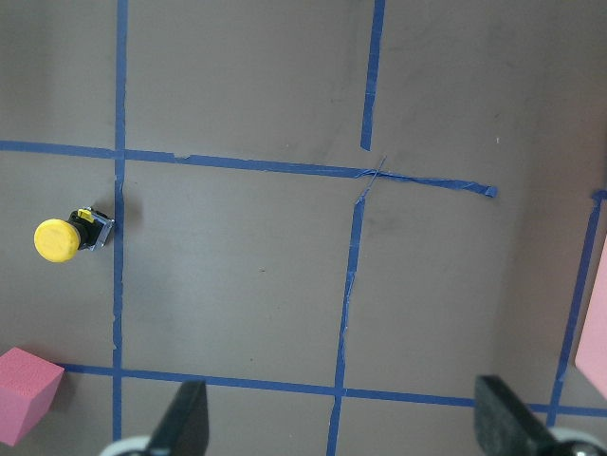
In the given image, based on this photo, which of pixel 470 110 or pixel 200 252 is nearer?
pixel 470 110

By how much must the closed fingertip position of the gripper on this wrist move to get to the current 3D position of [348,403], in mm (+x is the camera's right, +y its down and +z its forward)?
(36, 132, 323)

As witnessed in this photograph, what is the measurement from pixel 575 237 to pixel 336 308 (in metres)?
0.25

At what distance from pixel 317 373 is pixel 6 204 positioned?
1.215 ft

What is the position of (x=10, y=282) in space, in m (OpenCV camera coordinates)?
(-0.313, 0.056, 0.468)

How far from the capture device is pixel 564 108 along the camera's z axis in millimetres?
422

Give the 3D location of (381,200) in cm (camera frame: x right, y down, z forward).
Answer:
(7.7, -2.9, 44.3)

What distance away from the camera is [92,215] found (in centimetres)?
42.3

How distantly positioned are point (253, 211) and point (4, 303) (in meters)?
0.29

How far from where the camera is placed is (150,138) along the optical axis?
43.7 centimetres

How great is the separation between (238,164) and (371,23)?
18.4cm

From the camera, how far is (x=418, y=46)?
0.41 metres

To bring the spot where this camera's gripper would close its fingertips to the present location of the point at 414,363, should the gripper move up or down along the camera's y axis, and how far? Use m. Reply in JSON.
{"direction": "down", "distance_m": 0.086}

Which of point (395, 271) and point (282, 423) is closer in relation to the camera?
point (395, 271)

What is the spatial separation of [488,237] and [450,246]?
40 millimetres

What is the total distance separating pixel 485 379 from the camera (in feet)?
0.46

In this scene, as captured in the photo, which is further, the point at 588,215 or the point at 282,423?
the point at 282,423

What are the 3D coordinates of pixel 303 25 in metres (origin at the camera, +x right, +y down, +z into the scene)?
(-0.001, -0.192, 0.414)

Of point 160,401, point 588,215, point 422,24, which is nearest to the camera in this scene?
point 422,24

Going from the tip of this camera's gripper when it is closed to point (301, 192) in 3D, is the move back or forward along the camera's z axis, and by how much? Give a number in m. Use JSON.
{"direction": "forward", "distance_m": 0.282}

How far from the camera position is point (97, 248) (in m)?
0.46

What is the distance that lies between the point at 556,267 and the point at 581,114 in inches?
6.01

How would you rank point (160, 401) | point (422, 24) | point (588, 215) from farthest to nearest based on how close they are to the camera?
point (160, 401) → point (588, 215) → point (422, 24)

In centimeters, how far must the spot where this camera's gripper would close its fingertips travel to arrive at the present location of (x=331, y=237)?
29.5

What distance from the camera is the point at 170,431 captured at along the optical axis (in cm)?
11.4

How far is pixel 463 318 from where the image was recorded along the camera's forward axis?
1.519 ft

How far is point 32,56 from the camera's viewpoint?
0.42 meters
